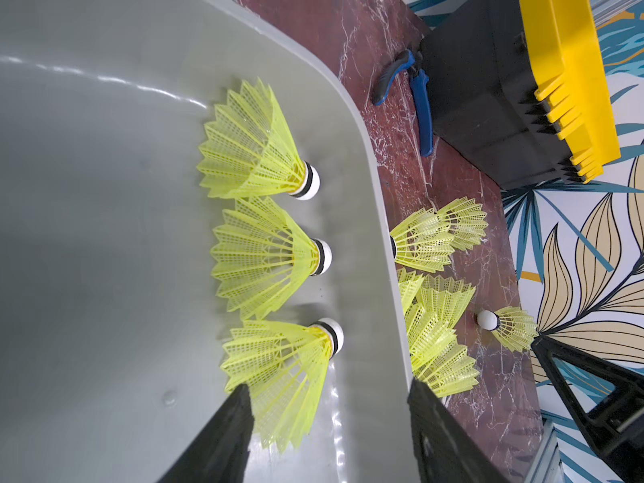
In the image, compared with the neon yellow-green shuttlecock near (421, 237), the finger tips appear lower.
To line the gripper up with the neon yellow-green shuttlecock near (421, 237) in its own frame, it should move 0.087 m right and 0.026 m down.
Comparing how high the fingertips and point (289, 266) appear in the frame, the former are lower.
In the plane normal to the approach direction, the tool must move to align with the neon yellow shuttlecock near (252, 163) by 0.044 m left and 0.055 m up.
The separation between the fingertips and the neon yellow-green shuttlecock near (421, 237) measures 0.192 m.
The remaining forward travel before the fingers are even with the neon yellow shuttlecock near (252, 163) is 0.092 m.
